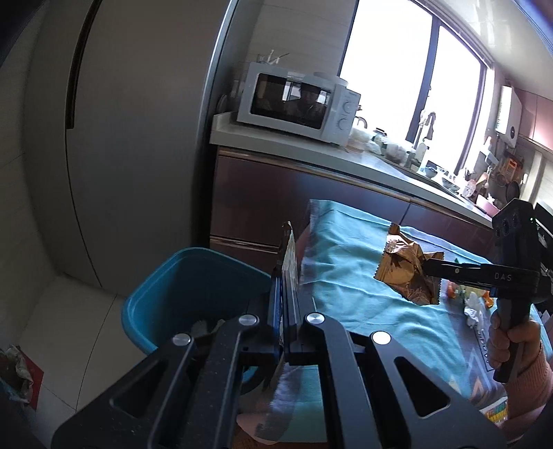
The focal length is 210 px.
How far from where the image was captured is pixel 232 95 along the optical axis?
0.71 metres

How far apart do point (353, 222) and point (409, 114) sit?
1.28 m

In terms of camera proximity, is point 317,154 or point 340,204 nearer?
point 340,204

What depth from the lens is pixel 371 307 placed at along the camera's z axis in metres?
0.24

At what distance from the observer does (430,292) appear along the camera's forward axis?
0.543ft

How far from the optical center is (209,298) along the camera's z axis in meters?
0.35

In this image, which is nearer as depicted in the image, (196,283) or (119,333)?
(196,283)

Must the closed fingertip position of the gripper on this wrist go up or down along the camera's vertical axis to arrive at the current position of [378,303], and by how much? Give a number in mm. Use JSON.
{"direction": "down", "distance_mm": 72}

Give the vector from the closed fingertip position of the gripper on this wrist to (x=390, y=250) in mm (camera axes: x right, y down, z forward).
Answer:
(100, -11, 40)

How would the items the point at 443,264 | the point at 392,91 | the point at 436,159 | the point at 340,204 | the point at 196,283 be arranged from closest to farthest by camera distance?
the point at 443,264, the point at 196,283, the point at 340,204, the point at 392,91, the point at 436,159

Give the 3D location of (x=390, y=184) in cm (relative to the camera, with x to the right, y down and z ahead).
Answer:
(39.6, -13.8, 67.2)

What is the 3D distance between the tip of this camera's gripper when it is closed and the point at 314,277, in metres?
0.16

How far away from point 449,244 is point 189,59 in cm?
84.9

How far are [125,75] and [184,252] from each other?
501mm

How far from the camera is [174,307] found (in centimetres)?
32.1

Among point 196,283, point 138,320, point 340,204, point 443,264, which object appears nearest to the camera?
point 443,264

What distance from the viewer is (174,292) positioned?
312 millimetres

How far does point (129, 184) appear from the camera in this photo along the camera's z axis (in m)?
0.50

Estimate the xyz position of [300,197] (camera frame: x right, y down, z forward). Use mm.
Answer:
(70, -84, 676)

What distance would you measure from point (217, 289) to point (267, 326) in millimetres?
294

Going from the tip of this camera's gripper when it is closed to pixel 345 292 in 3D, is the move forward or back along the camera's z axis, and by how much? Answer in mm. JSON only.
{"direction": "forward", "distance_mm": 122}

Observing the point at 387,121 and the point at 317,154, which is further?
the point at 387,121

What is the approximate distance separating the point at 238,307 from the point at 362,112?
4.022 feet

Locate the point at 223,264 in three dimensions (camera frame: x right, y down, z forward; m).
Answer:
(-0.088, 0.066, 0.330)

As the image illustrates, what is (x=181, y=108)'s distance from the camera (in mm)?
423

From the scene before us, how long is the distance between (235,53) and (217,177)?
0.47 meters

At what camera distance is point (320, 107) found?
0.70 meters
